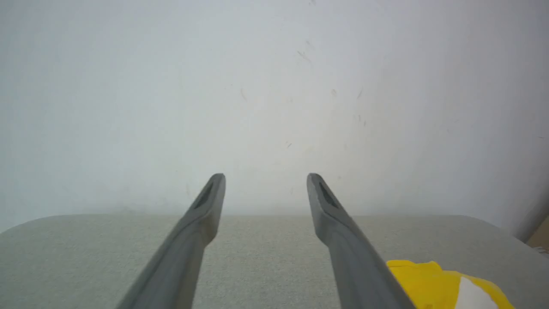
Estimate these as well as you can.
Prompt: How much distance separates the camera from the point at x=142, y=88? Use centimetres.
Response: 41.3 cm.

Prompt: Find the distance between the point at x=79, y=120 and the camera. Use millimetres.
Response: 419 mm.

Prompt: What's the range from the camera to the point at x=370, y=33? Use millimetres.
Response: 426 mm.

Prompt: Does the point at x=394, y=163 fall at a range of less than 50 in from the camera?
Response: Yes.

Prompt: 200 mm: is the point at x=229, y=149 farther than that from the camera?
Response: Yes.

